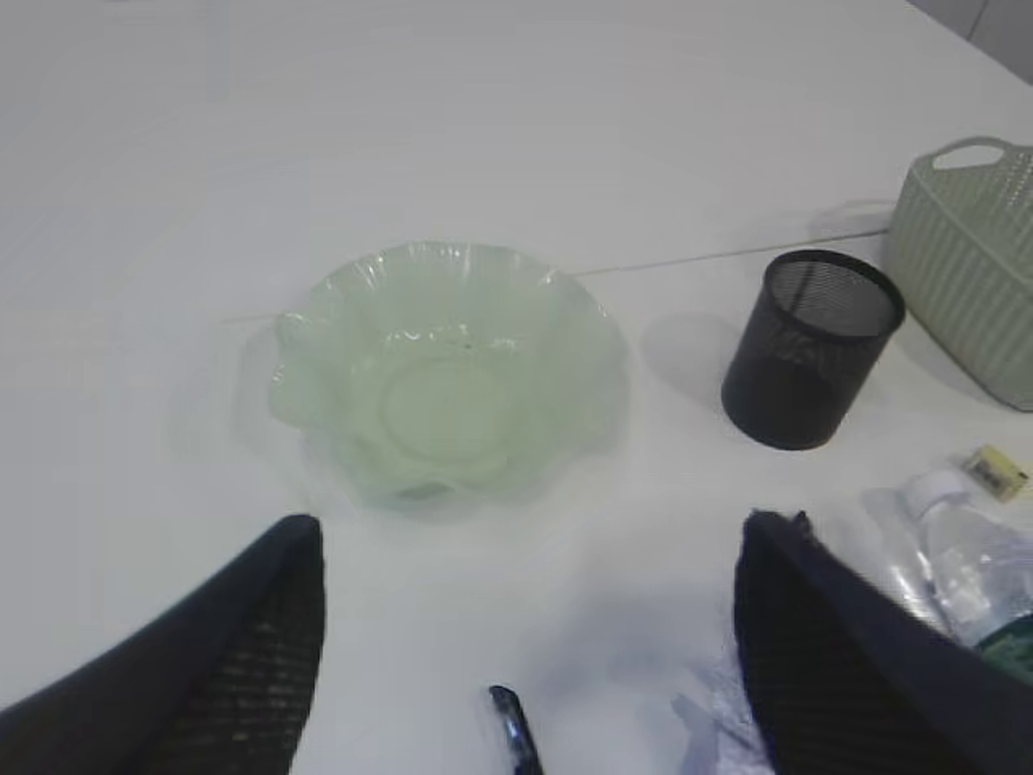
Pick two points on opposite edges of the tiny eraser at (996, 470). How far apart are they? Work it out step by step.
Physical size ≈ 2.5 cm
Edges: (982, 488), (1007, 457)
Size in pixels = √((1007 - 982)² + (488 - 457)²) = 40 px
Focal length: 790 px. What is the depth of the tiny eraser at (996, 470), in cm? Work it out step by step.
Depth = focal length × physical size / size in pixels = 790 × 2.5 / 40 = 49.4 cm
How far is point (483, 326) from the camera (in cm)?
56.1
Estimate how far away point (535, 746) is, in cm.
37.5
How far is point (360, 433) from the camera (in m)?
0.499
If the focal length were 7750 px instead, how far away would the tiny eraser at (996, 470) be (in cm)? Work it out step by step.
Depth = focal length × physical size / size in pixels = 7750 × 2.5 / 40 = 484.4 cm
